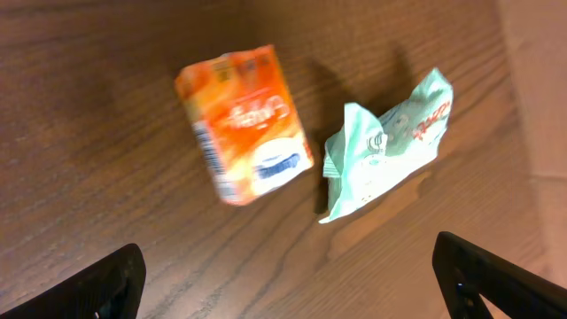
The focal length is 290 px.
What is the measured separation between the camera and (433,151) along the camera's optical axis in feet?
0.69

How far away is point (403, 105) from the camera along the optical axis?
211mm

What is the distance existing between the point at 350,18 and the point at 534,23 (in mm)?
228

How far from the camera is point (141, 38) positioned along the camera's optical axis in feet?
0.53

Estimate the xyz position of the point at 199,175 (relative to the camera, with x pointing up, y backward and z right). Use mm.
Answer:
(-10, -177, -50)

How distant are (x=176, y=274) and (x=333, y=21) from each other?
20.3 centimetres

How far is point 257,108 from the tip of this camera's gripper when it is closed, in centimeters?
8.9

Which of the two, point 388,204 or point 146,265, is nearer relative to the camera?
point 146,265

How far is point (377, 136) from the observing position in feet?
0.58

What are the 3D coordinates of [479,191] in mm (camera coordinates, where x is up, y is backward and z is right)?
(-34, -289, 201)

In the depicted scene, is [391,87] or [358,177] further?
[391,87]

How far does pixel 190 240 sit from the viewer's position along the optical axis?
17.5 cm

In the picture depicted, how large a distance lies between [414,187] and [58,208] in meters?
0.25

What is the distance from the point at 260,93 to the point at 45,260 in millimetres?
141

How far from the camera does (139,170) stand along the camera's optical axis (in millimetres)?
163

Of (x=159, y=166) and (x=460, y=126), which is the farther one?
(x=460, y=126)

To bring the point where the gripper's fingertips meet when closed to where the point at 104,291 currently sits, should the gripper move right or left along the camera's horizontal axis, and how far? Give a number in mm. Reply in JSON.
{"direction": "left", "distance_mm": 47}

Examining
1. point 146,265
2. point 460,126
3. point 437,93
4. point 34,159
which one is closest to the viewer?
point 34,159

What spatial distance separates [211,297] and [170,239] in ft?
0.15

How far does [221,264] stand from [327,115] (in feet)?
0.41

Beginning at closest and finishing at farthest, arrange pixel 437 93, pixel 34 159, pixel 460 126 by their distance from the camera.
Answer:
pixel 34 159 → pixel 437 93 → pixel 460 126

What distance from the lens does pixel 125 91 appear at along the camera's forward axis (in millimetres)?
158

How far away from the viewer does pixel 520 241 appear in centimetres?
32.1

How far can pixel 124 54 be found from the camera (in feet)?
0.52

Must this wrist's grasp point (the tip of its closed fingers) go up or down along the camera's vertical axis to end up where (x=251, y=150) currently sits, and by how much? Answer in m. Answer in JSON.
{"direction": "up", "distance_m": 0.039}

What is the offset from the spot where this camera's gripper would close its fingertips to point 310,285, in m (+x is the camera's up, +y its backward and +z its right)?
(-0.059, -0.116, 0.022)

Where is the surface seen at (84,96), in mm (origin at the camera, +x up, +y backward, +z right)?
(33, -151, -104)
